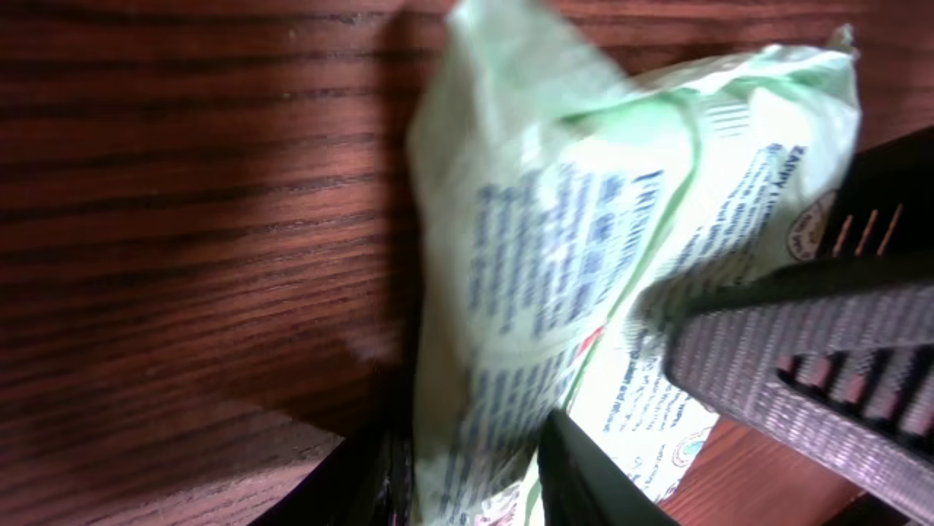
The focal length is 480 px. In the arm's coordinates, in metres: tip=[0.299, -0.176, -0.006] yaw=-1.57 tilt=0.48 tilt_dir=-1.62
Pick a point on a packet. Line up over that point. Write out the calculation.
Packet: pixel (585, 250)
Spot straight below the gripper: (464, 432)
Offset right in the picture ≈ 0.014 m
Offset up in the picture ≈ 0.043 m
Picture right, in the arm's axes = (cos(yaw), sin(yaw)) = (cos(-1.57), sin(-1.57)) = (0.001, -1.000)
Picture up, in the arm's axes = (-sin(yaw), cos(yaw)) = (1.000, 0.001)
Move = offset right * picture right + offset up * picture up = 0.014 * (0.001, -1.000) + 0.043 * (1.000, 0.001) = (0.043, -0.014) m
New position = tip + move = (0.299, -0.176) + (0.043, -0.014) = (0.342, -0.190) m
Length of the move = sqrt(0.043^2 + (-0.014)^2) = 0.045 m
Lined up before moving (within 0.02 m)? 0.045 >= 0.02, so no
